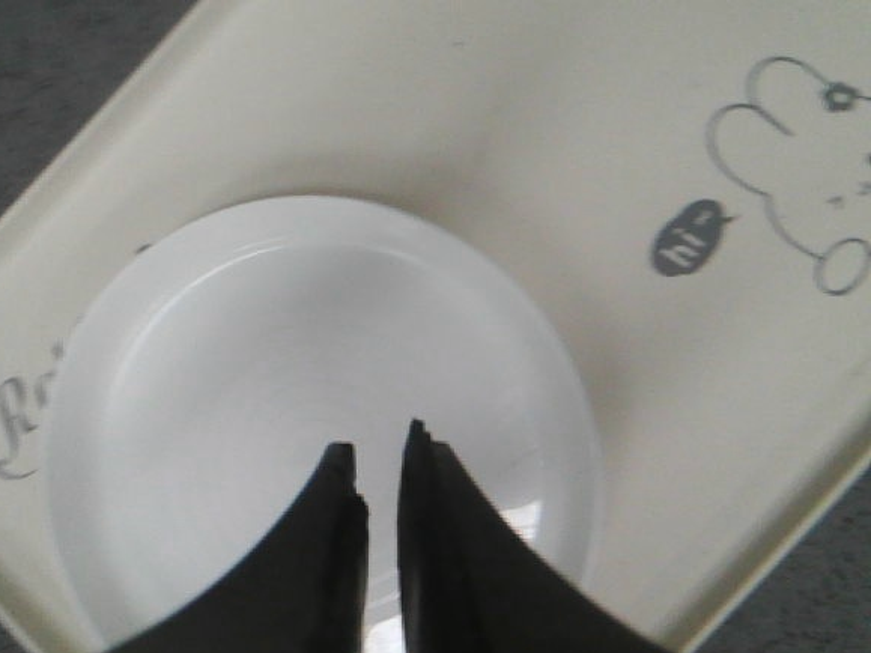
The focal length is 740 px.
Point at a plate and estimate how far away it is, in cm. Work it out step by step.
Position in the image: (283, 345)
Edge pixels: (48, 400), (599, 466)
Apparent size = √((599 − 48)² + (466 − 400)²) = 555 px
Real size ≈ 18.2 cm
Distance = focal length × real size / apparent size = 740 × 18.2 / 555 = 24.3 cm
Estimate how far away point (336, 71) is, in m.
0.27
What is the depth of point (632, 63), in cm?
26.2
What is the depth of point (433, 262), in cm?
24.8
